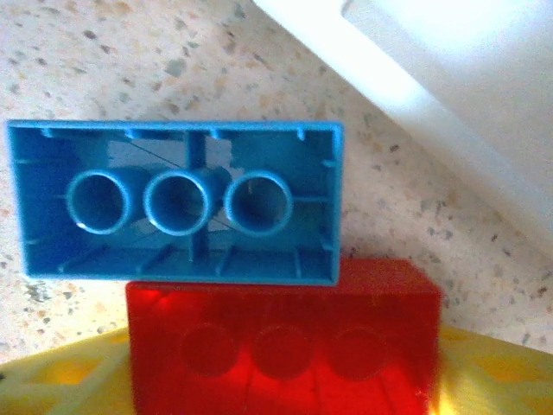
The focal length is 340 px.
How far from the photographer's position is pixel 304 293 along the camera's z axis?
0.065 metres

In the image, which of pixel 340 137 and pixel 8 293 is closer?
pixel 340 137

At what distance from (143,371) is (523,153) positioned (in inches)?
3.97

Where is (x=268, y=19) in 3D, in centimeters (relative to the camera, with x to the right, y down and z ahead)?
(-0.2, -4.6, 8.1)

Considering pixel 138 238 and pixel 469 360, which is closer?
pixel 469 360

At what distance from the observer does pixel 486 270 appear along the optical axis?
0.296ft

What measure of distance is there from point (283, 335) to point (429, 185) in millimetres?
53

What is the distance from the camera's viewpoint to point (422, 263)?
0.297ft

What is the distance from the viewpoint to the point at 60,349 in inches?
2.85

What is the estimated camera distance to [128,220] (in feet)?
0.225

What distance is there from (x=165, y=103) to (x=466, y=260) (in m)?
0.089

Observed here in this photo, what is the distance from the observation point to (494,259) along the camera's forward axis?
0.090 metres

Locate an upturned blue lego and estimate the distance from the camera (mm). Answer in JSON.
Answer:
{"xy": [176, 203], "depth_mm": 82}

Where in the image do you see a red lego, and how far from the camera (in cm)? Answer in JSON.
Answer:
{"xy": [284, 337], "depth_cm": 6.6}

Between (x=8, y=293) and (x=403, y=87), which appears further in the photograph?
(x=8, y=293)

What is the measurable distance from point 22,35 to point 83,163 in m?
0.035

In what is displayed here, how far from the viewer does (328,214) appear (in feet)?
0.242

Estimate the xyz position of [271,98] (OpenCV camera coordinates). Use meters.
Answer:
(-0.002, -0.028, 0.084)

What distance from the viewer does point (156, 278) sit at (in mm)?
68
